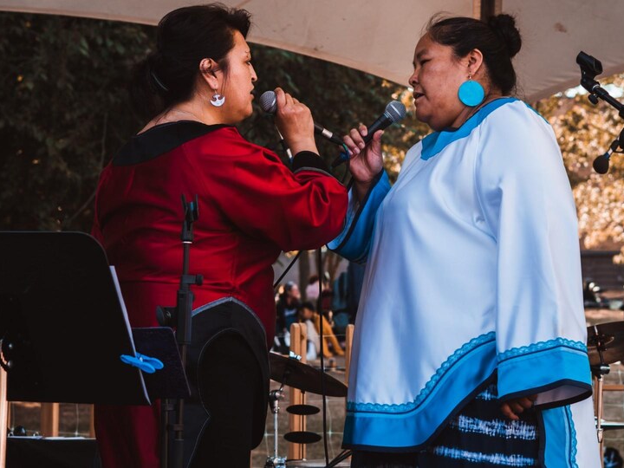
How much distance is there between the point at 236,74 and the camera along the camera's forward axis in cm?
284

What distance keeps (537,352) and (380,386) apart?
435 mm

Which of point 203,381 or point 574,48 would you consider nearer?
point 203,381

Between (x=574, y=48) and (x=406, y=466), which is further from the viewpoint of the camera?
(x=574, y=48)

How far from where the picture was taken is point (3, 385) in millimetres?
2382

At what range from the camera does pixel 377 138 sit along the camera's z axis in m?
3.07

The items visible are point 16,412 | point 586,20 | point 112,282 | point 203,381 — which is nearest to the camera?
point 112,282

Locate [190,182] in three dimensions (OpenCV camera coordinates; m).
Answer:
(-0.31, -0.13, 2.65)

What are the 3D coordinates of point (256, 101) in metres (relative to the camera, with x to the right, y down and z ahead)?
(-0.57, -1.35, 10.53)

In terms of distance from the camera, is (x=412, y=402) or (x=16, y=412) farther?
(x=16, y=412)

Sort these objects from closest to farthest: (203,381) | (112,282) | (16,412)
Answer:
(112,282) < (203,381) < (16,412)

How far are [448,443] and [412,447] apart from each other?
93mm

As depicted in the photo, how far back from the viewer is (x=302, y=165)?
2.77 metres

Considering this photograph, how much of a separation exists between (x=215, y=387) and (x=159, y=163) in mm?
599

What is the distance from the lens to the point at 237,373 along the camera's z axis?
2652 millimetres

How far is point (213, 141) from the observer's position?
2.68 meters

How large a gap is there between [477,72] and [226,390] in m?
1.12

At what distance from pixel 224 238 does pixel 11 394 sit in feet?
2.15

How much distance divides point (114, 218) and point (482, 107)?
3.44 ft

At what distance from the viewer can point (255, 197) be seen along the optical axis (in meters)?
2.63

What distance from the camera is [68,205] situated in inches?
407

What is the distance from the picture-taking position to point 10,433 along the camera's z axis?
4.77 meters

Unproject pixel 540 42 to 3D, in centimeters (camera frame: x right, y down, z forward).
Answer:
(114, -96, 512)
